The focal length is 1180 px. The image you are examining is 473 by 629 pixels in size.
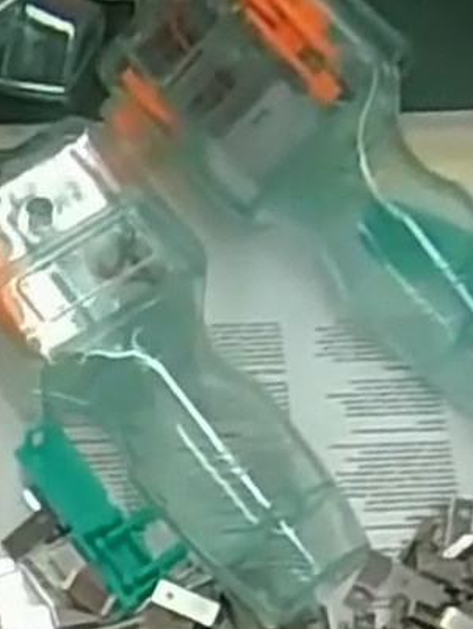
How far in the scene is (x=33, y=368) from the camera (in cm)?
24.8

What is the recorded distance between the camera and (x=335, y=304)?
0.285m

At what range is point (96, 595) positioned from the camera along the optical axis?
0.239 meters

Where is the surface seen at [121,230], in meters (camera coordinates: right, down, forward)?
(-0.025, -0.018, 0.259)

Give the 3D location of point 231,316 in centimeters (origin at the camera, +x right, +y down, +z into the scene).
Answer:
(-0.1, 0.1, 28.2)

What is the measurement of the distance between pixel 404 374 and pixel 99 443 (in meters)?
0.073

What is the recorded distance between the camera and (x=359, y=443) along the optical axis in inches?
10.64

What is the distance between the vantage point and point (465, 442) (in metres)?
0.272

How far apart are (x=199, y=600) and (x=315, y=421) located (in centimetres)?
5.4

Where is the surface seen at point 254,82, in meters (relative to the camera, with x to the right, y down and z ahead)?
(0.004, -0.052, 0.277)

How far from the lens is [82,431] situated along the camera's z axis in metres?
0.257

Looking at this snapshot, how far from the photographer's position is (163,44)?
11.08 inches

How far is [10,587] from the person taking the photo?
0.242 metres

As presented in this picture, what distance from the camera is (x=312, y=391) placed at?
27.6 cm
